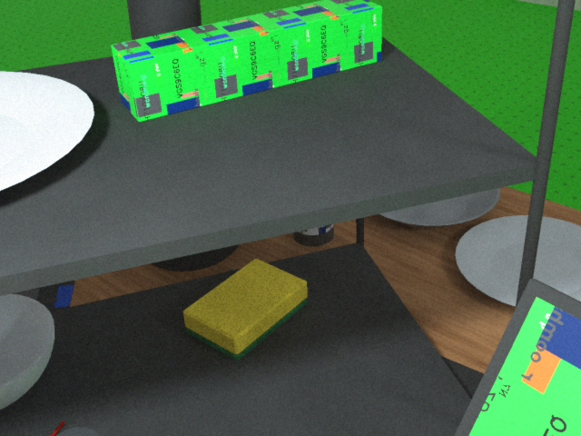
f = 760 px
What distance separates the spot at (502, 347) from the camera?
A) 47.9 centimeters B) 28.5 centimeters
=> A)
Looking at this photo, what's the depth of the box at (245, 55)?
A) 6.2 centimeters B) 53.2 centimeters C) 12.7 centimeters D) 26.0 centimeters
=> B)
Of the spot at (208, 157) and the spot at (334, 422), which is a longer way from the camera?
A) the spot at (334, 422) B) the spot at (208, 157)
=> A)
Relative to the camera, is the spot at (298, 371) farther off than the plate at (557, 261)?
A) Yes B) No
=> B)
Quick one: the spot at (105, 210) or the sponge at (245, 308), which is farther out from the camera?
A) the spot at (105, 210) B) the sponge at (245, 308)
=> B)
